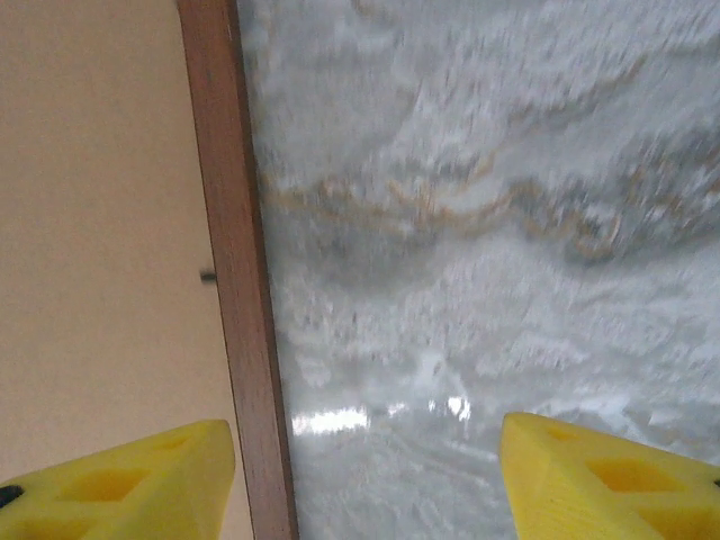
Give me the range from the camera to the spot at 673,442. Answer in inches. Digits only.
7.5
Is the spot at 86,406 at less than 17 in from the camera? Return a boolean.
True
For this image, is the spot at 687,30 less than 10 in away from the camera? Return a boolean.
True
